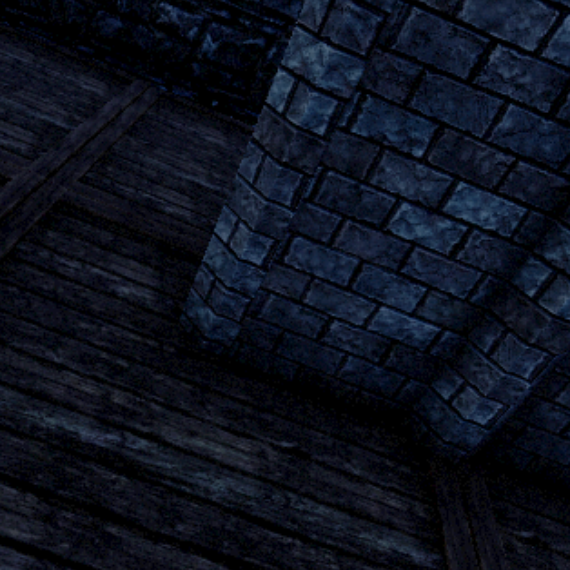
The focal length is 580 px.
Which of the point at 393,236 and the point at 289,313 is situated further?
the point at 289,313

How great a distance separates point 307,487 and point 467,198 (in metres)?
1.56

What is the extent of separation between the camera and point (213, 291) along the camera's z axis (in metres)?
3.19

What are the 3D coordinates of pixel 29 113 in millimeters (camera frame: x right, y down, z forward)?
(-2228, -1487, 4822)

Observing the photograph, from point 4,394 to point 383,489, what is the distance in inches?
75.9

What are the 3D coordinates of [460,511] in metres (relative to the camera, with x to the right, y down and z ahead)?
(0.88, 1.17, 3.12)

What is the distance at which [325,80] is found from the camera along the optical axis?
2.54 m

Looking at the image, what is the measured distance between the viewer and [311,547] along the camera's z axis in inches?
102

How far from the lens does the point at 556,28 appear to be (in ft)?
7.90

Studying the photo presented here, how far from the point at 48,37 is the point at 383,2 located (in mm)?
5733

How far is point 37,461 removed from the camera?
91.6 inches

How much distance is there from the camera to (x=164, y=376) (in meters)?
3.03

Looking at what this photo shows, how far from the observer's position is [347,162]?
8.95 feet

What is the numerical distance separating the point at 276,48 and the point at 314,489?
5.58 m

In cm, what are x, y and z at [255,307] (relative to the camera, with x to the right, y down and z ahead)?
(-18, 13, 318)

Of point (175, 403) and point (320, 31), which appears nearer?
point (320, 31)

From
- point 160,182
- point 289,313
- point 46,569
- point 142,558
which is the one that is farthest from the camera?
point 160,182

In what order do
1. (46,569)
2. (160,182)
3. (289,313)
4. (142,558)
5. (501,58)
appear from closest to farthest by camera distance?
(46,569) → (142,558) → (501,58) → (289,313) → (160,182)

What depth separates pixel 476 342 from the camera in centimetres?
315

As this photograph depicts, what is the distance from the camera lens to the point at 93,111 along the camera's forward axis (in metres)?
5.39

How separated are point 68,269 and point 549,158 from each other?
2605 millimetres

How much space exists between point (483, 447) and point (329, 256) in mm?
1580

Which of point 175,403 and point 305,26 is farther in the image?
point 175,403
